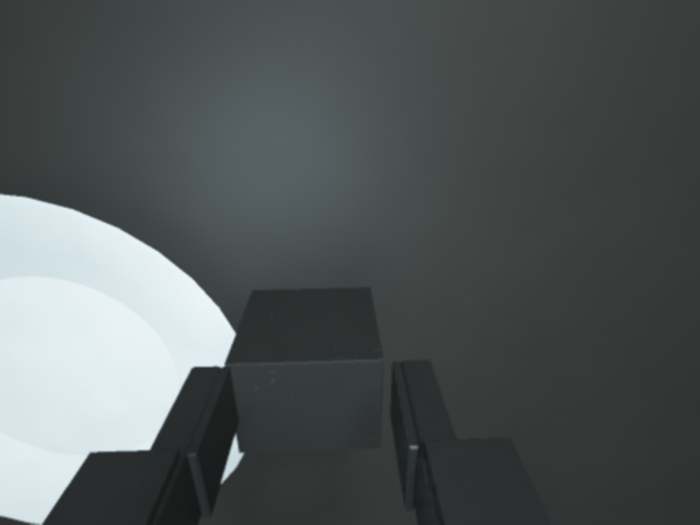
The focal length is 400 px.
### At what distance from the camera does the plate seen at (x=88, y=347) appear in centimetres?
23.5

### How far away from the fingertips is the box seen at (x=308, y=371) in centimetres?
4.6

### left or right of the jaws: the plate seen at (x=88, y=347)
left

### For the spot at pixel (x=268, y=22), what's the left/right correction for the gripper in centimetres?
left: 2.1

### Whether the spot at pixel (x=584, y=237) is to the gripper's right. (yes/no)
yes

### Along the approach direction, how far must the gripper still advance to reach the spot at pixel (x=275, y=64) in centimetres?
10.5

### Q: Based on the wrist camera image, which vertical direction must the end effector shift to point directly at the spot at pixel (x=275, y=64)?
up

